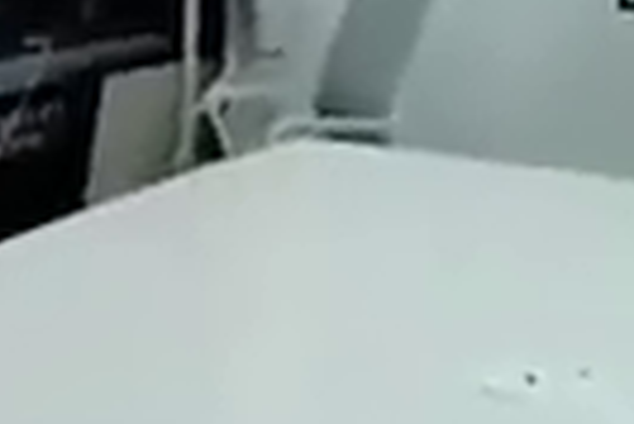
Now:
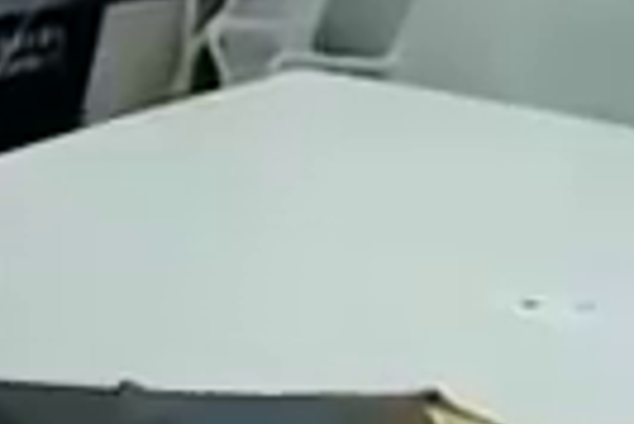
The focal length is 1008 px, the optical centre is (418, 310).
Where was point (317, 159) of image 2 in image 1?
[312, 234]
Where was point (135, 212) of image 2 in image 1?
[128, 301]
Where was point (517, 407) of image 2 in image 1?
out of view
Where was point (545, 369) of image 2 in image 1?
out of view
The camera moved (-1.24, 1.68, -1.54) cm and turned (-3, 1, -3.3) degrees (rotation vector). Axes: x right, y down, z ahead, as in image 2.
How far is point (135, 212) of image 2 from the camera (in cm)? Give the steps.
Same point in image 1: (128, 301)
Lens distortion: too large to triangulate
Depth ≈ 69.0 cm
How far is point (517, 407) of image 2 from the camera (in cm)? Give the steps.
Same point in image 1: out of view, so can't triangulate
Depth ≈ 48.7 cm
